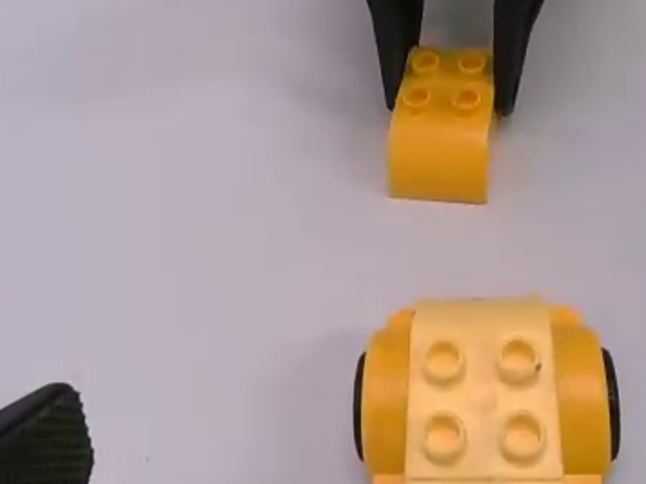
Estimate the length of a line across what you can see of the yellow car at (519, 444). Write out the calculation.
Real size: about 5.5 cm
Endpoints: (362, 444), (612, 444)
Apparent size = 612 - 362 = 250 px
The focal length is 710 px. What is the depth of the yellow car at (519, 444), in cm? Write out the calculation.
Depth = focal length * real size / apparent size = 710 * 5.5 / 250 = 15.6 cm
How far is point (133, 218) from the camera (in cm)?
23.6
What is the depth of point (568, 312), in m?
0.179
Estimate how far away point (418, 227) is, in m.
0.223
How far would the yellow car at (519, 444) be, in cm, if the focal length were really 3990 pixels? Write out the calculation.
Depth = focal length * real size / apparent size = 3990 * 5.5 / 250 = 87.8 cm
